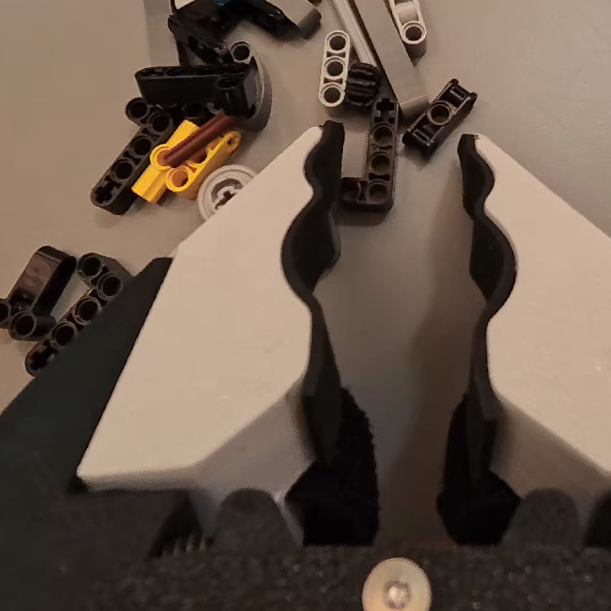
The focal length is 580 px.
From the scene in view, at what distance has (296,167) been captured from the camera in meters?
0.116

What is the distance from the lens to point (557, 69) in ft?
0.468

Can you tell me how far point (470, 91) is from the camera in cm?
14.8

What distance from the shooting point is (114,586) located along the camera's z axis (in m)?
0.060

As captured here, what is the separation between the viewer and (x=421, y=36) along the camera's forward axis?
0.147 m

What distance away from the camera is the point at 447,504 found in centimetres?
14.2
